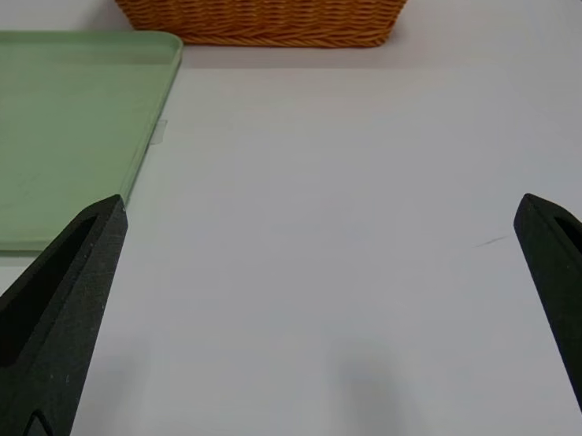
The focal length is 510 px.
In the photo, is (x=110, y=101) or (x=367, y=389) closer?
(x=367, y=389)

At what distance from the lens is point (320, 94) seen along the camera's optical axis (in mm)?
396

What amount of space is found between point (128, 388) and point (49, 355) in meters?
0.14

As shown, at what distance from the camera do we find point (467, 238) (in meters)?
0.28

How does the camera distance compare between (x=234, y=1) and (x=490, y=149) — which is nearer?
(x=490, y=149)

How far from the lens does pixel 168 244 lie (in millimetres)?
266

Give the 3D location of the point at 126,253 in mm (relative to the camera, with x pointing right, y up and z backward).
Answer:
(-84, -18, -259)

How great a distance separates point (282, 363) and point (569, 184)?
215mm

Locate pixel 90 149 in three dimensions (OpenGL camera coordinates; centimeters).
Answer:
(-13.1, 4.5, -33.0)

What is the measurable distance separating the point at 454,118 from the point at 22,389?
0.35m

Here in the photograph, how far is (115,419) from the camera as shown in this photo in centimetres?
19.2

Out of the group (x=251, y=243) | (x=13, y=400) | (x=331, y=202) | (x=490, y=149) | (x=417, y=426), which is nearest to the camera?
(x=13, y=400)

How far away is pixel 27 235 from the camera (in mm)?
266

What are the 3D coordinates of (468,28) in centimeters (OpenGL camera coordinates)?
(17.1, 18.2, -50.1)

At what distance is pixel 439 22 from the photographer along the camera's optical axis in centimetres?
51.0

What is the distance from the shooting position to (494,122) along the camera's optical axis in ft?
1.21

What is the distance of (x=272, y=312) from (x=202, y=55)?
0.950 ft

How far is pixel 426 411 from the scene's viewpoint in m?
0.20

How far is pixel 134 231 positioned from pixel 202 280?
0.05 m

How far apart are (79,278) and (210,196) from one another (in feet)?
0.69

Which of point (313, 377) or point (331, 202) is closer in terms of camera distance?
point (313, 377)

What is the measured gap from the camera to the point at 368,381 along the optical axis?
0.21m

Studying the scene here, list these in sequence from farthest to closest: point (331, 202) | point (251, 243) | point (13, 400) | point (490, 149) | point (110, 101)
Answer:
point (110, 101) → point (490, 149) → point (331, 202) → point (251, 243) → point (13, 400)
